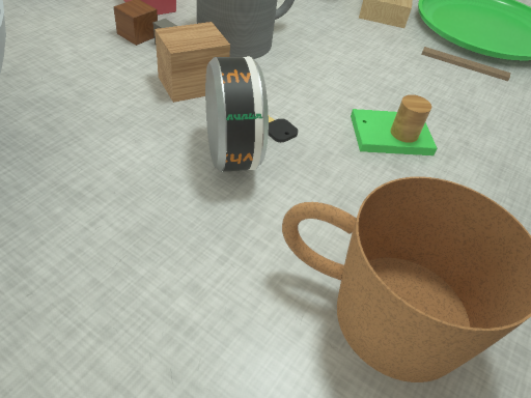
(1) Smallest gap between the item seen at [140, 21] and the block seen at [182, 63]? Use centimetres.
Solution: around 6.3 cm
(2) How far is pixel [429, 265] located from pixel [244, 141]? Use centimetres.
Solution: around 15.2 cm
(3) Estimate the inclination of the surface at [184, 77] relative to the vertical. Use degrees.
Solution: around 0°
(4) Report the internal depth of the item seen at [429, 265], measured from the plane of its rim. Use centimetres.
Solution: around 7.1 cm
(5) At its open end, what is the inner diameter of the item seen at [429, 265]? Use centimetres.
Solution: around 9.5 cm
